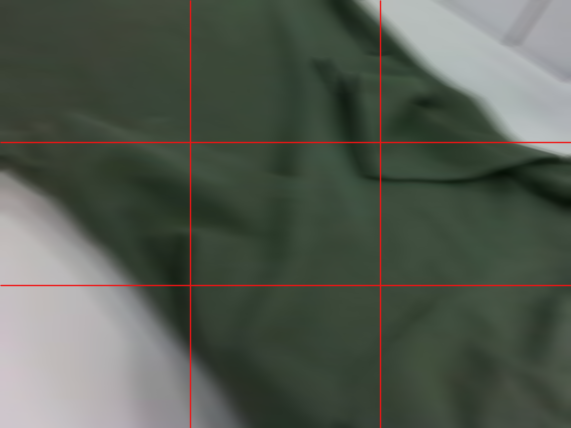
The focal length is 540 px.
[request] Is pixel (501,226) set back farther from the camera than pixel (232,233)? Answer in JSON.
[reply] {"estimate": true}
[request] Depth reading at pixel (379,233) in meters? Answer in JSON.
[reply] {"estimate_m": 0.323}
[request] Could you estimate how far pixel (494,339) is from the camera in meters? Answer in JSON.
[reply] {"estimate_m": 0.289}
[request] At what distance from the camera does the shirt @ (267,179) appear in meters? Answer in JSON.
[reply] {"estimate_m": 0.312}
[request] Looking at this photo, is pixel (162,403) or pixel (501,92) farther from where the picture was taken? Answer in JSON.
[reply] {"estimate": "pixel (501,92)"}
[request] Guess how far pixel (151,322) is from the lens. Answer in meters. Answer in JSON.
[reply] {"estimate_m": 0.221}
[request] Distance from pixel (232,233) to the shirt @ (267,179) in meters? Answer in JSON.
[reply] {"estimate_m": 0.060}
